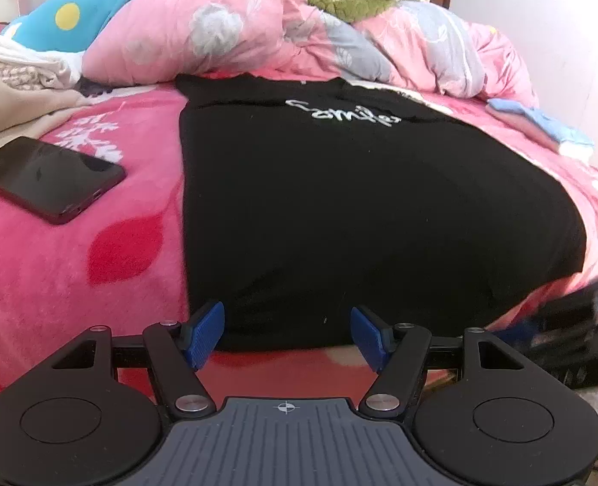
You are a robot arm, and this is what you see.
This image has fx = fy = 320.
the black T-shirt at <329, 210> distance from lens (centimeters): 20.7
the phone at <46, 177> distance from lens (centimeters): 17.8
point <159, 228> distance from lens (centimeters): 16.9
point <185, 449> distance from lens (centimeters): 4.8
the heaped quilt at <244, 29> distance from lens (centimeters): 45.4
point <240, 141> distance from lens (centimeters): 27.0
